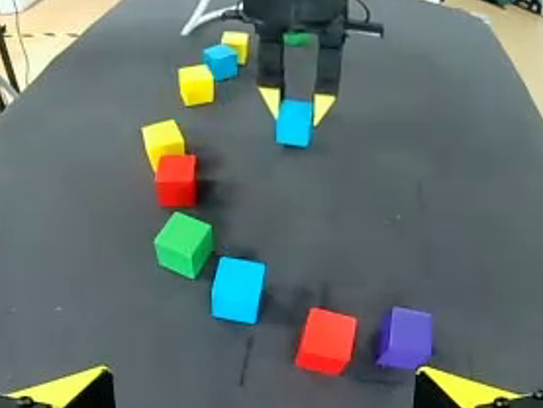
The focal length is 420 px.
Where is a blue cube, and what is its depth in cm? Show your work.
Location: (238, 281)
Edges: (231, 321), (243, 259)
Span in the image = √((243 - 231)² + (321 - 259)²) = 63 px
Actual span ≈ 4.1 cm
Depth = focal length × actual span / span in the image = 420 × 4.1 / 63 = 27.3 cm
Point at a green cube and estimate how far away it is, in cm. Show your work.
Location: (185, 242)
Edges: (172, 271), (194, 219)
Span in the image = √((194 - 172)² + (271 - 219)²) = 56 px
Actual span ≈ 4.0 cm
Depth = focal length × actual span / span in the image = 420 × 4.0 / 56 = 30.0 cm
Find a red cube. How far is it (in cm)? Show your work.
Location: (330, 336)
Edges: (301, 336), (353, 349)
Span in the image = √((353 - 301)² + (349 - 336)²) = 54 px
Actual span ≈ 3.1 cm
Depth = focal length × actual span / span in the image = 420 × 3.1 / 54 = 24.1 cm
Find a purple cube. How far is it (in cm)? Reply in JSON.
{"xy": [408, 330], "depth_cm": 24.6}
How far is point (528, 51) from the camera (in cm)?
239.2
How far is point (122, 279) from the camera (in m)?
0.284
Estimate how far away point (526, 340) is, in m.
0.273
